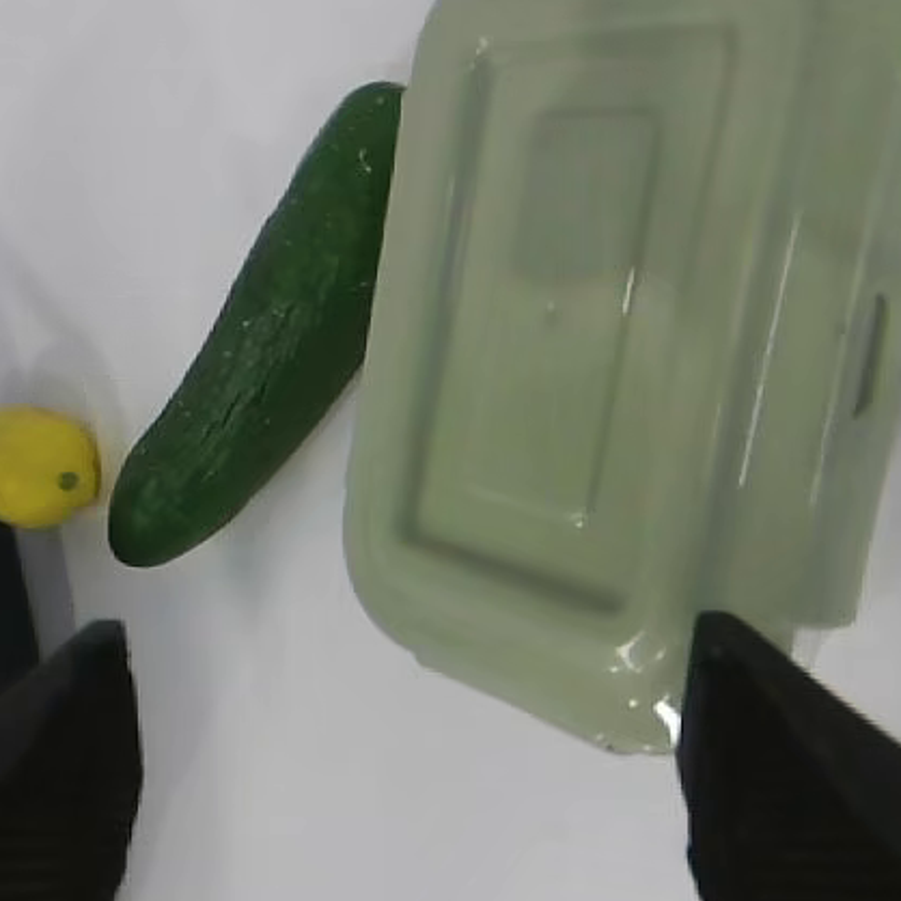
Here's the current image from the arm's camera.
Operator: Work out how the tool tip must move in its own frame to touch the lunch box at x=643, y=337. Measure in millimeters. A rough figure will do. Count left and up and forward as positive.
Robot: (-42, 20, 68)
